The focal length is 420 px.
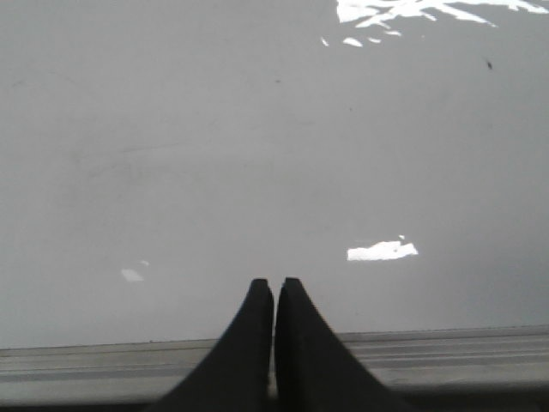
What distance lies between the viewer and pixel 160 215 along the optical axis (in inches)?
6.59

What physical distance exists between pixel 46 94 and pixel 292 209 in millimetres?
111

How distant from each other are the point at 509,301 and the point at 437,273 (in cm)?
2.6

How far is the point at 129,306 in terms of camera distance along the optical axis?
0.17m

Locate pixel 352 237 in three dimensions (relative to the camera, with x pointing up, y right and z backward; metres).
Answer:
(-0.018, 0.029, -0.159)

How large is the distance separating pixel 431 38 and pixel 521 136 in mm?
49

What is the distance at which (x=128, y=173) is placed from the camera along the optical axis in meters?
0.17

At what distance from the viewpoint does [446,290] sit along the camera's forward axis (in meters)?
0.15

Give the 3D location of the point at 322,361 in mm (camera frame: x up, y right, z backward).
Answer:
(-31, 8, -75)

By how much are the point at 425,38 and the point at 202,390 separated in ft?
0.48

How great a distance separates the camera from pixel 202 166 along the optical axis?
0.17 metres

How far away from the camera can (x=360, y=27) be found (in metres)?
0.17

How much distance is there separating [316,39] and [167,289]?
0.373 ft

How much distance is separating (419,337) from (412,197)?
0.05 meters

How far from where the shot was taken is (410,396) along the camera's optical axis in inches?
5.90

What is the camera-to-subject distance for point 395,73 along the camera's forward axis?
162mm

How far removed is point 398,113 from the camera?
6.31 inches

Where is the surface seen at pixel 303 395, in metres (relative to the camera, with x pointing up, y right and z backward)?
(-0.031, 0.004, -0.065)
